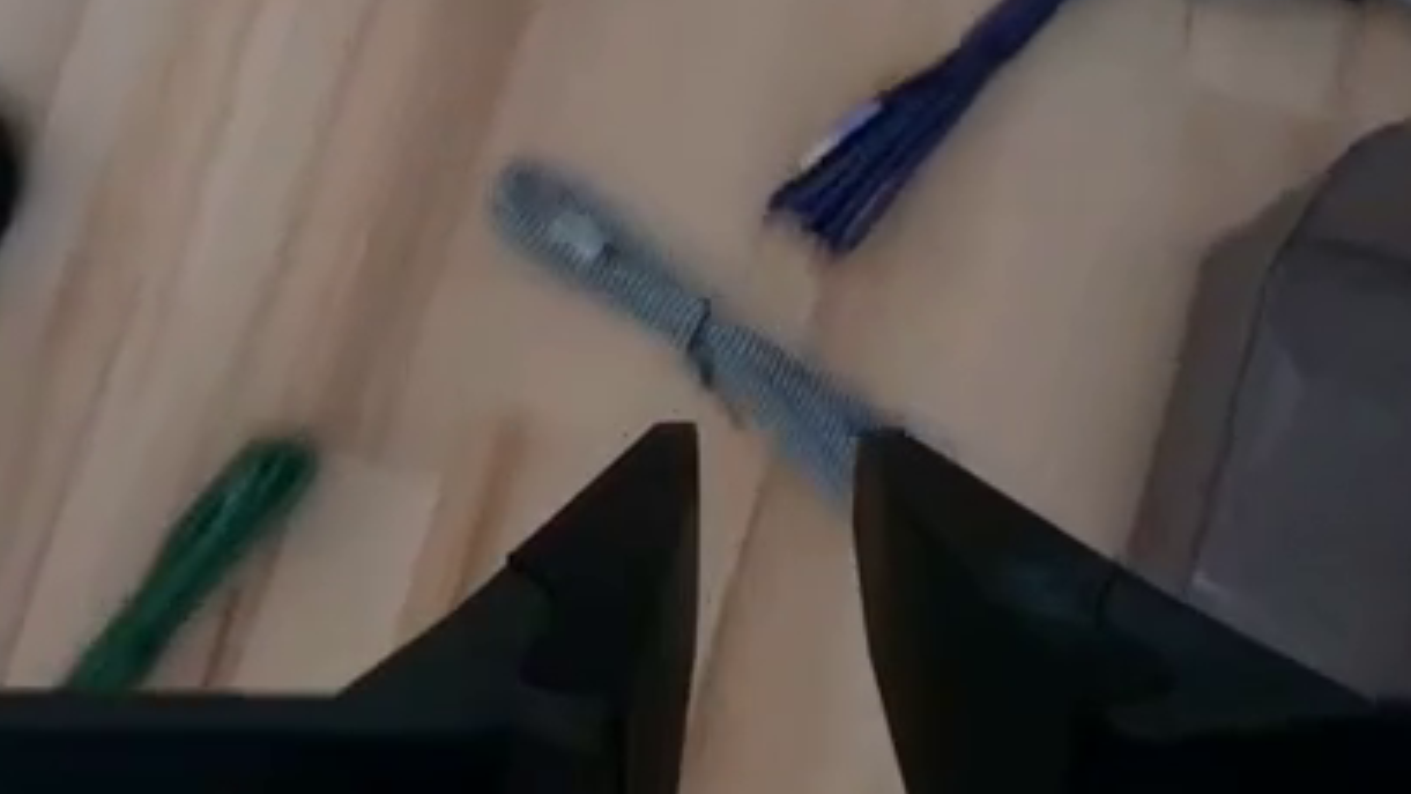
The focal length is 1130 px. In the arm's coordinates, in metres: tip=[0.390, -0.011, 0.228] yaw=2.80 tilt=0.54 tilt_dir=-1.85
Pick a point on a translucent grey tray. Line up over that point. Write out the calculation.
Translucent grey tray: at (1409, 410)
Spot straight below the gripper: (758, 506)
Error right in the image ~ 0.197 m
Error up in the image ~ 0.027 m
Image right, in the arm's axes = (cos(yaw), sin(yaw)) = (cos(2.80), sin(2.80)) = (-0.942, 0.335)
Image up, in the arm's axes = (-sin(yaw), cos(yaw)) = (-0.335, -0.942)
Move = error right * image right + error up * image up = 0.197 * (-0.942, 0.335) + 0.027 * (-0.335, -0.942) = (-0.195, 0.041) m
Target = tip + move = (0.390, -0.011) + (-0.195, 0.041) = (0.195, 0.030) m
Length of the move = sqrt((-0.195)**2 + 0.041**2) = 0.199 m
Lined up already (within 0.02 m)? 0.199 >= 0.02, so no
